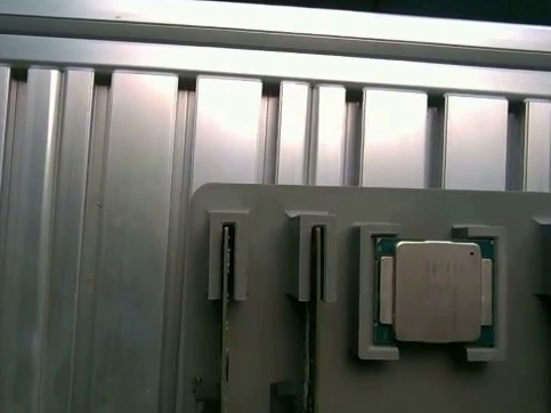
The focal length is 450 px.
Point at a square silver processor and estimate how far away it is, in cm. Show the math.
Pixel: (436, 272)
Edge pixels: (437, 241), (437, 342)
Size in the image = 342 - 241 = 101 px
Actual size ~ 4.3 cm
Distance from the camera = focal length * actual size / size in the image = 450 * 4.3 / 101 = 19.2 cm
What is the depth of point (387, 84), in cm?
21.5
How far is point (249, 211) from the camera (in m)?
0.204
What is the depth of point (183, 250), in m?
0.211
